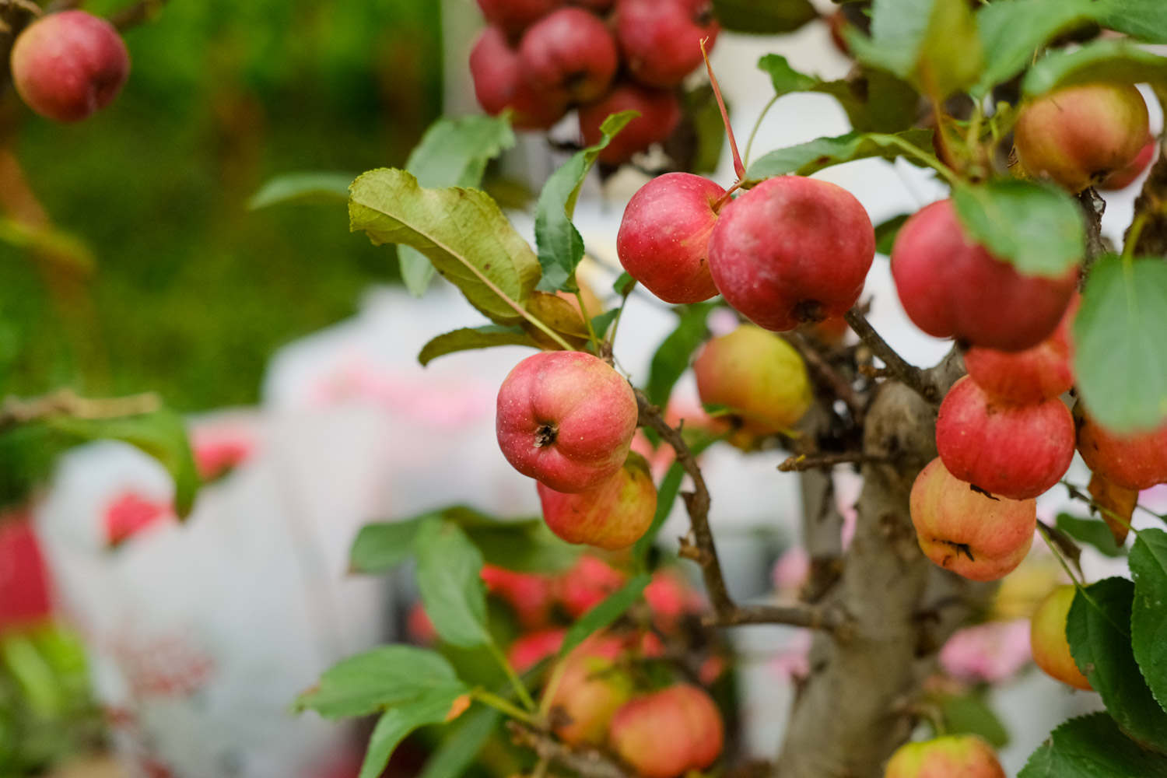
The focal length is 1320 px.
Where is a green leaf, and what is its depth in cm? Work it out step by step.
Pixel: (450, 237)
Edges: (356, 181), (534, 289)
Apparent size = √((534 − 356)² + (289 − 181)²) = 208 px
Physical size ≈ 6.5 cm
Depth = focal length × physical size ÷ apparent size = 1320 × 6.5 ÷ 208 = 41.2 cm
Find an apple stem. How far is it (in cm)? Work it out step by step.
Pixel: (723, 116)
Edges: (702, 39), (742, 179)
Apparent size = √((742 − 702)² + (179 − 39)²) = 146 px
Physical size ≈ 4.2 cm
Depth = focal length × physical size ÷ apparent size = 1320 × 4.2 ÷ 146 = 38.0 cm
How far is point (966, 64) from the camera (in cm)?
32.3
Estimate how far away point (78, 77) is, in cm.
51.3
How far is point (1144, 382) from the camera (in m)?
0.308
